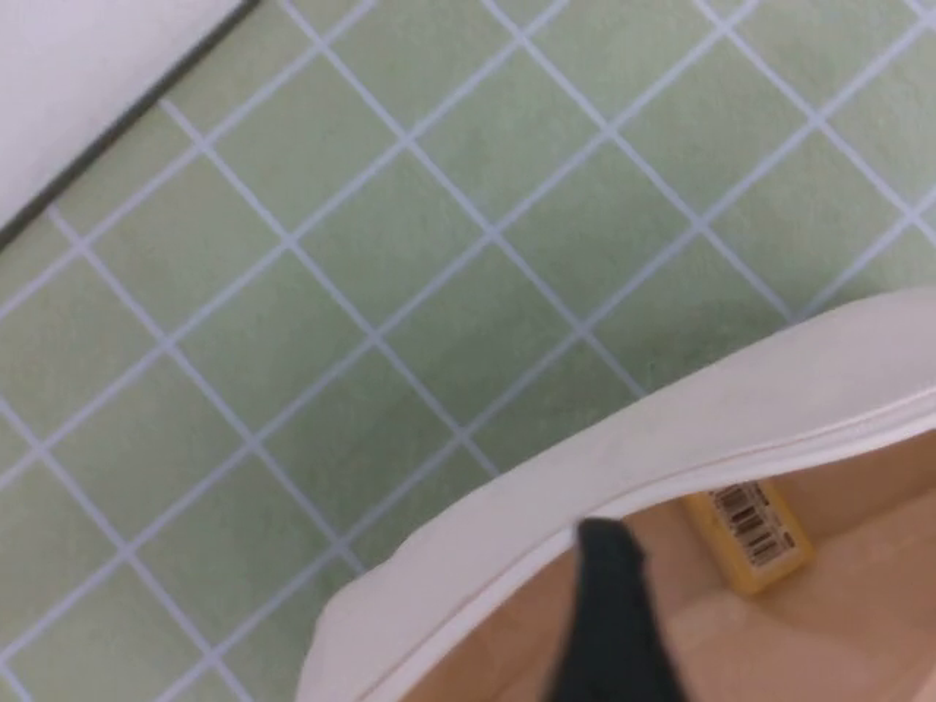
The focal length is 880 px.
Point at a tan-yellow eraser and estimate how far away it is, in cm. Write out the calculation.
Position in the image: (748, 533)
Edge pixels: (712, 552), (787, 508)
Apparent span = √((787 − 712)² + (552 − 508)²) = 87 px
Real span ≈ 2.7 cm
Depth = focal length × real span / apparent span = 880 × 2.7 / 87 = 27.3 cm
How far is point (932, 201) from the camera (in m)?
0.296
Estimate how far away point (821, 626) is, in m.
0.269
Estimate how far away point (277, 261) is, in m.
0.298
